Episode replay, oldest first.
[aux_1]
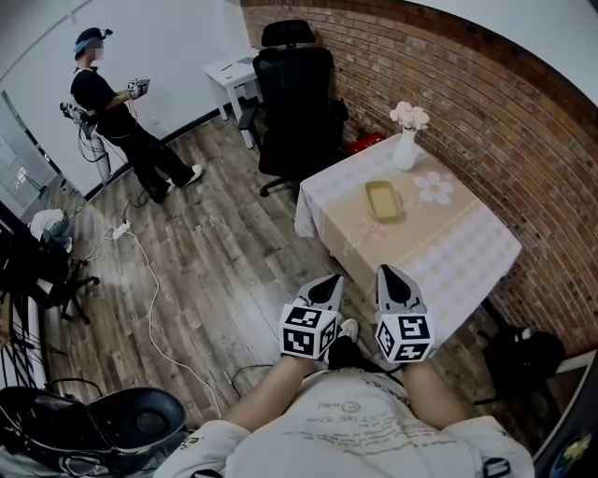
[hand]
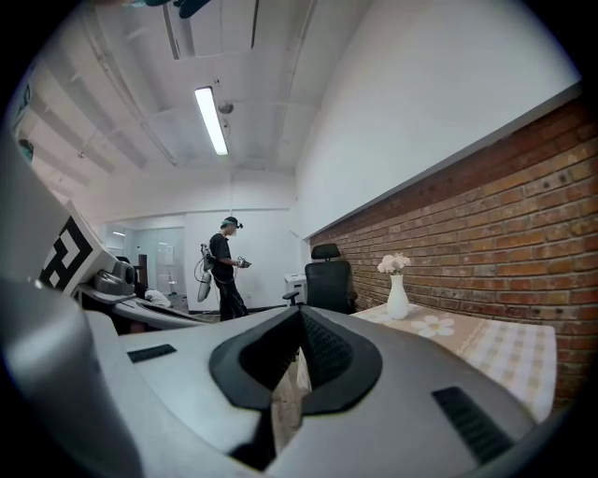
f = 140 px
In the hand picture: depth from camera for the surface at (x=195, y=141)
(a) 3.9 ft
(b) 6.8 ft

b

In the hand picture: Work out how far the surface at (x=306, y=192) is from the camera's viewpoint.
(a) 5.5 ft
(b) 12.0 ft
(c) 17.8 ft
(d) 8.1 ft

d

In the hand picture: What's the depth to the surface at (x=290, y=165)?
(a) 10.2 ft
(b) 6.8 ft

a

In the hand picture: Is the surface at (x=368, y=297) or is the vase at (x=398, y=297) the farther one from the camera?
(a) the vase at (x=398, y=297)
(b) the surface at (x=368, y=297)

b

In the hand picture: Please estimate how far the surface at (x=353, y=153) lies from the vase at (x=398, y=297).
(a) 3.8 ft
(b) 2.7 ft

a

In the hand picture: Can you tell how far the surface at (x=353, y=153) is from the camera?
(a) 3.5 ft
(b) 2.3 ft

a

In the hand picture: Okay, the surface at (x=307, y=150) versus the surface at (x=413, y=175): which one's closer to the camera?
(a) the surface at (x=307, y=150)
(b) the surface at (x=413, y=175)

b

